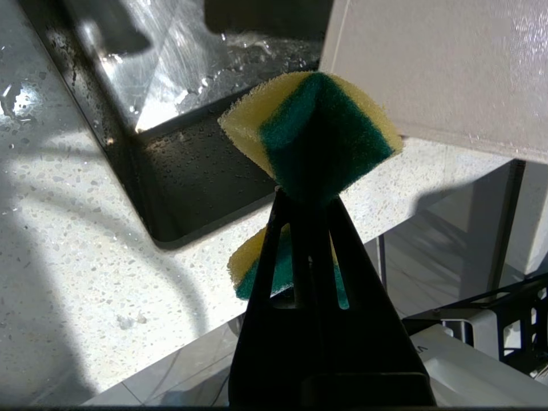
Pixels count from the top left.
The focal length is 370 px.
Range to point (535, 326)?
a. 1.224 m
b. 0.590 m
b
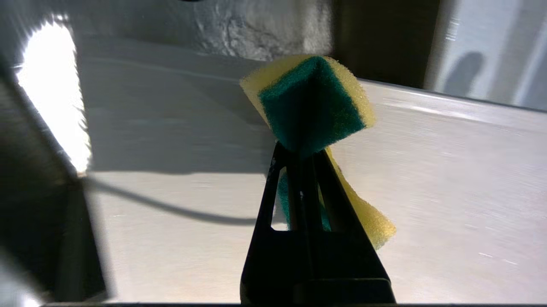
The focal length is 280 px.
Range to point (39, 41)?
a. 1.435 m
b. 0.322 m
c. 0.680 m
b
